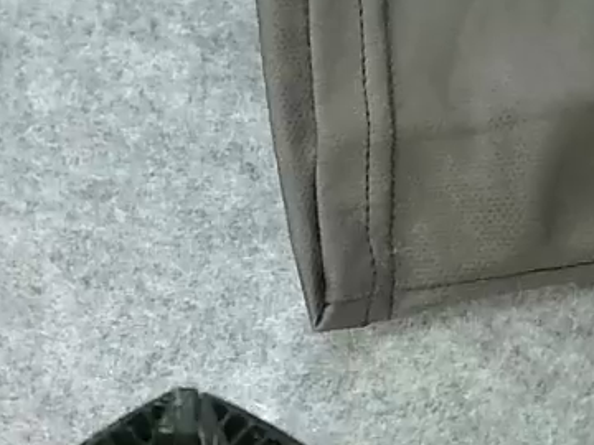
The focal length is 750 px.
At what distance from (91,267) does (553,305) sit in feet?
0.377

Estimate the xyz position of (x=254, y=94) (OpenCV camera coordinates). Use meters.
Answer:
(-0.010, -0.030, 0.182)

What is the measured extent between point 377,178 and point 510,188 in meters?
0.031

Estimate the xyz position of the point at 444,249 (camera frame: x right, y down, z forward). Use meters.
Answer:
(0.036, 0.007, 0.186)

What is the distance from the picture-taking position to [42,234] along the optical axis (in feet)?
0.619

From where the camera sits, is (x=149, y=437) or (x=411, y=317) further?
(x=411, y=317)

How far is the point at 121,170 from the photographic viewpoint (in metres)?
0.185

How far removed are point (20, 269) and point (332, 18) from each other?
10.0 cm

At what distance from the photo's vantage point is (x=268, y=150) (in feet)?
0.602

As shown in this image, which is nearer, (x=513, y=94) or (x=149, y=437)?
(x=149, y=437)

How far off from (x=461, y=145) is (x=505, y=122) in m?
0.011

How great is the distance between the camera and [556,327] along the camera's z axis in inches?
7.42

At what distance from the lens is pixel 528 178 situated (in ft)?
0.600

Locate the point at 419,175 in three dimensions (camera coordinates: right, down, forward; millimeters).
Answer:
(29, -11, 183)

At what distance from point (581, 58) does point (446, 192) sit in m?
0.041

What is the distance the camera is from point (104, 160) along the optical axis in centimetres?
18.5

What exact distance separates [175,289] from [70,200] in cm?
3.5

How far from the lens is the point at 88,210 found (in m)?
0.187

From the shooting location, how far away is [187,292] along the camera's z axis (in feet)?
0.622

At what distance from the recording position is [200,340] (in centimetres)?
19.1

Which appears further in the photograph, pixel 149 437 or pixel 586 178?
pixel 586 178
